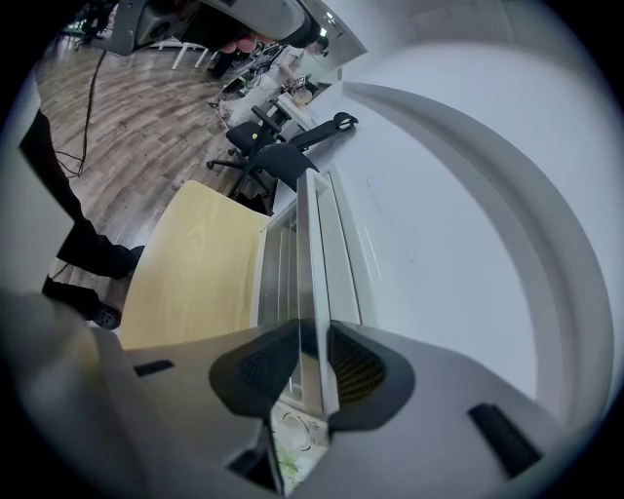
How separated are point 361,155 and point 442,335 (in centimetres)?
100.4

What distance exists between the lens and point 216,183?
1.093 metres

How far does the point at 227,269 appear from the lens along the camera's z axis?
291 millimetres

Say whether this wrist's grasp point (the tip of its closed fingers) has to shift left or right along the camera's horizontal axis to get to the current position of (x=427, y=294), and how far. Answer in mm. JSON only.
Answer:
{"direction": "right", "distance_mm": 358}

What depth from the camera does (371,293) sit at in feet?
0.430

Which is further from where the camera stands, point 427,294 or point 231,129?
point 231,129

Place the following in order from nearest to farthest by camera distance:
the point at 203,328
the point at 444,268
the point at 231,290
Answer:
the point at 203,328 < the point at 231,290 < the point at 444,268

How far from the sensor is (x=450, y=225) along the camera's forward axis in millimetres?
398

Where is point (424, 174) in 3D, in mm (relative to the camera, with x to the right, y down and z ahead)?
(469, -321, 514)

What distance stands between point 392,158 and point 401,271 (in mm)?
598

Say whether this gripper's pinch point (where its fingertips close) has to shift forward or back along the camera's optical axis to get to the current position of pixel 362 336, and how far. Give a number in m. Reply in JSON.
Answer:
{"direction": "back", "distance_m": 0.028}

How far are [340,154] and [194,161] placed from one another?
49.82 inches

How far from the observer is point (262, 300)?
26.4 centimetres

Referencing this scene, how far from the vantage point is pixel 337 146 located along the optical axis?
41.94 inches

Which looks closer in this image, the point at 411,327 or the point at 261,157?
the point at 411,327

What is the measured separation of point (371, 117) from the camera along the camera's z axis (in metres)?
0.906

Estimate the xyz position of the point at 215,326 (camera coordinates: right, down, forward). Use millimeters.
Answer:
(-188, 145, 228)

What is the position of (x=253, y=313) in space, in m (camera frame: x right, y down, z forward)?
(-0.124, 0.127, 0.265)

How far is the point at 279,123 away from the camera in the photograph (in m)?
1.201

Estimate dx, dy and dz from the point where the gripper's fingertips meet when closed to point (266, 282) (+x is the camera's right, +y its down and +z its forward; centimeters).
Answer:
(-9.1, 1.2, 17.3)

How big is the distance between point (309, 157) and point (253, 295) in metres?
1.464

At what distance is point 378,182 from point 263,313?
2.436 ft

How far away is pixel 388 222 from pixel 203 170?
149.1cm

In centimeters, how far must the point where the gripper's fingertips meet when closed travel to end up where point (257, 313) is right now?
19.1

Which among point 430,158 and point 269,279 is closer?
point 269,279

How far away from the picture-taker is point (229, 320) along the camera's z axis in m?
0.252

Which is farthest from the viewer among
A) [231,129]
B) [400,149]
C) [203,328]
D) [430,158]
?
[231,129]
